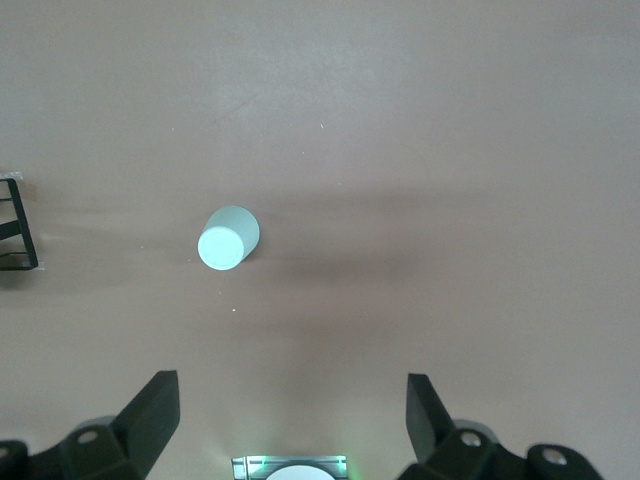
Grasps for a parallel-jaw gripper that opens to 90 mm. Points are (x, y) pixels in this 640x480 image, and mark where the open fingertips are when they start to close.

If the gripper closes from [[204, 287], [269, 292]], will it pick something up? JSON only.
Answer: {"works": false, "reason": "misses"}

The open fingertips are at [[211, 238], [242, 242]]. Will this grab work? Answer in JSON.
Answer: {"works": false, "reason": "too_narrow"}

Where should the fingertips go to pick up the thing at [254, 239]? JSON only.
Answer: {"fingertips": [[201, 219], [252, 258]]}

